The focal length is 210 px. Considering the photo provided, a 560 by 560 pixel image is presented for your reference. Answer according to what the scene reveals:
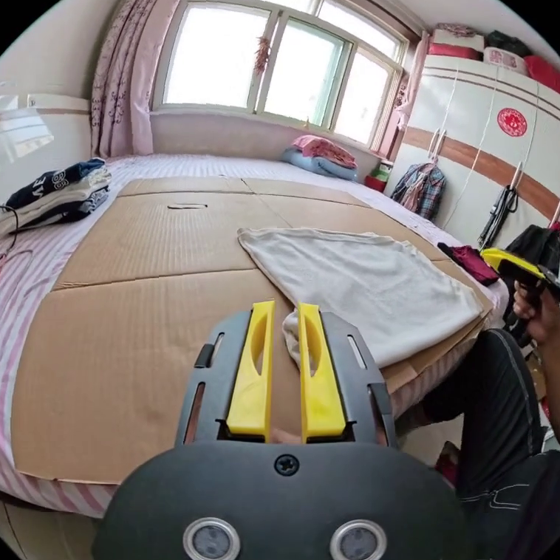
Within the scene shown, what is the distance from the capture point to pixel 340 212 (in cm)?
121.1

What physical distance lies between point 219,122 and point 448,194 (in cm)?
369.1

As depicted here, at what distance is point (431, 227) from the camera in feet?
6.212

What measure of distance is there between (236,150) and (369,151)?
2777mm

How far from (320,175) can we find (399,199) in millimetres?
1668

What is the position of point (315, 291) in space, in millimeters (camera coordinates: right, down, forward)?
(87, 27, 497)

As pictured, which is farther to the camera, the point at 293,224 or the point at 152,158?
the point at 152,158

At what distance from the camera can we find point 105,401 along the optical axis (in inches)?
7.97

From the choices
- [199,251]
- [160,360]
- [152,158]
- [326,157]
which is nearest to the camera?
[160,360]

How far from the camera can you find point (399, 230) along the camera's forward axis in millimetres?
1250

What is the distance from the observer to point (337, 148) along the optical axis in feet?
8.933

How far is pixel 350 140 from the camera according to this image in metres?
3.664

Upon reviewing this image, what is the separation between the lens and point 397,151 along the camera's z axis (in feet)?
11.843

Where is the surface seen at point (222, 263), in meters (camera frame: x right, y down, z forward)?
(-0.150, -0.045, 0.532)

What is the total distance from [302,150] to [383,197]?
4.274 feet

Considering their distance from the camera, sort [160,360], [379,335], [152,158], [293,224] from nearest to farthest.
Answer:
[160,360] → [379,335] → [293,224] → [152,158]

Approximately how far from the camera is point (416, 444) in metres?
0.963

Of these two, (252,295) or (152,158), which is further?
(152,158)

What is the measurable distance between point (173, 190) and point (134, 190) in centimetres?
23.8

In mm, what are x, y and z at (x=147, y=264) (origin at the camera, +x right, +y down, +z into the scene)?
(-335, -48, 463)

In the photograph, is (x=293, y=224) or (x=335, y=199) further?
(x=335, y=199)

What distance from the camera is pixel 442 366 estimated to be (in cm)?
49.6

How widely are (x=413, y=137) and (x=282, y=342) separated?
4.594m
